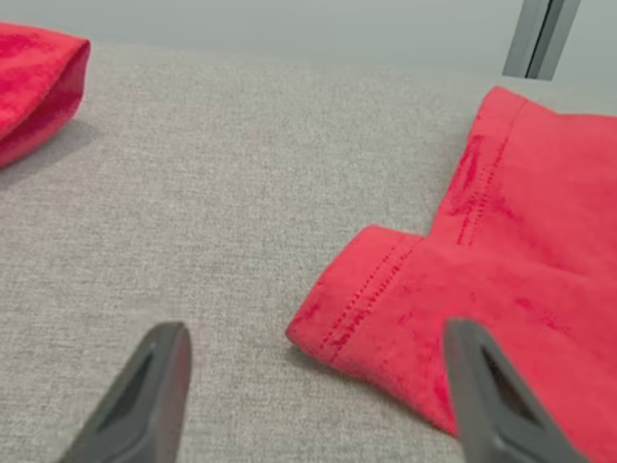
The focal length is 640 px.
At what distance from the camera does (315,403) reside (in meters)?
0.183

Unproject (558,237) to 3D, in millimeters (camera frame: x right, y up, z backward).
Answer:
(94, -3, -238)

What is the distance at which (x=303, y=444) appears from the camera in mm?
173

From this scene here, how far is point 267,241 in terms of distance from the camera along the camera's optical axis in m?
0.242

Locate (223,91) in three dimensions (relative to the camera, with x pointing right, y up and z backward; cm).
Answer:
(-4.7, 7.6, -36.1)

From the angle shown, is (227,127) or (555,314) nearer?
(555,314)

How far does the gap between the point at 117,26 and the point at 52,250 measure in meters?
0.536

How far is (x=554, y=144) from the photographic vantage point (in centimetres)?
28.3

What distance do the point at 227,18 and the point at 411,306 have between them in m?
0.579

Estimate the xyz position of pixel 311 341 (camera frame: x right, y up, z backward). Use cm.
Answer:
(0.1, -3.3, -18.6)

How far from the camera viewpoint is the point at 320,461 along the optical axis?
0.168 m

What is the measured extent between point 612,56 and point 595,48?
0.024 metres

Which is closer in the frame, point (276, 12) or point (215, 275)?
point (215, 275)

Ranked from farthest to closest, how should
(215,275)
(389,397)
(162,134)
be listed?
(162,134) > (215,275) > (389,397)

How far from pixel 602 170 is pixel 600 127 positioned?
3.6 cm

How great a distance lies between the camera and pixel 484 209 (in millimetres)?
253

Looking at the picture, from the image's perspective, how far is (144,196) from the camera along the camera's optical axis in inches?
10.24

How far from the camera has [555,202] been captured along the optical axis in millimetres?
252

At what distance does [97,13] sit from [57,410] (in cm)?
60.9

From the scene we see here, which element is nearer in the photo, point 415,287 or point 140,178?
point 415,287

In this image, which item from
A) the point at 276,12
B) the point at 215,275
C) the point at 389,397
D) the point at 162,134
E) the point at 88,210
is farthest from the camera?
the point at 276,12

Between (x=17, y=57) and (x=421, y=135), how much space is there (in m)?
0.188

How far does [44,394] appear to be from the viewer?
0.586 feet
